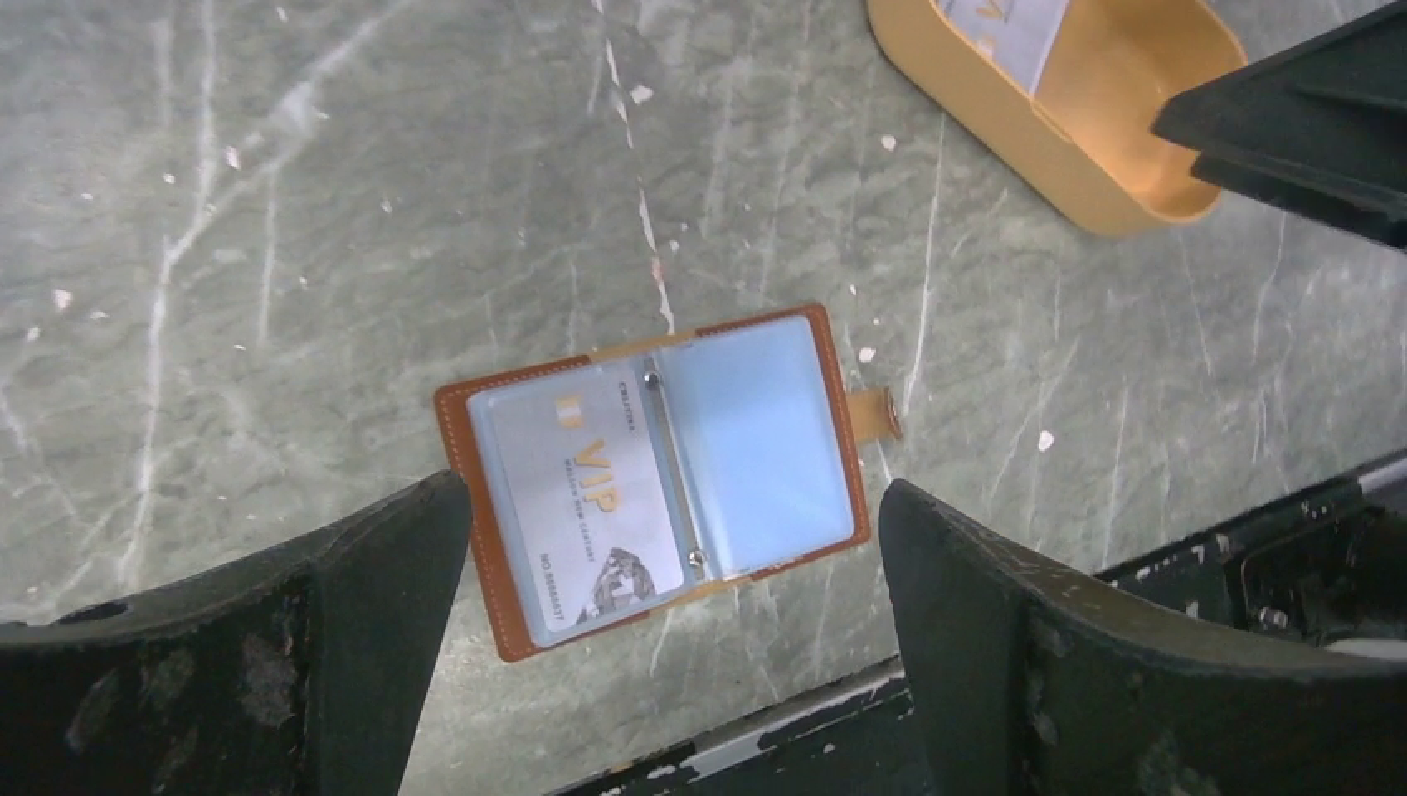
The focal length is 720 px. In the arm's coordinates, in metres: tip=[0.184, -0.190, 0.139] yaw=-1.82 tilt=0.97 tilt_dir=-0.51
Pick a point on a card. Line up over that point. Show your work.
Card: pixel (578, 456)
Where the gripper would land: (571, 460)
Gap right in the picture ≈ 0.003 m
Gap up in the picture ≈ 0.002 m
Picture right, in the arm's axes = (cos(yaw), sin(yaw)) = (cos(-1.82), sin(-1.82)) = (-0.247, -0.969)
Picture up, in the arm's axes = (-sin(yaw), cos(yaw)) = (0.969, -0.247)
Move = gap right × picture right + gap up × picture up = 0.003 × (-0.247, -0.969) + 0.002 × (0.969, -0.247) = (0.001, -0.003) m
Target = tip + move = (0.184, -0.190) + (0.001, -0.003) = (0.185, -0.193) m
Distance to move = √(0.001² + (-0.003)²) = 0.003 m
Lined up before moving (within 0.02 m)? 0.003 < 0.02, so yes
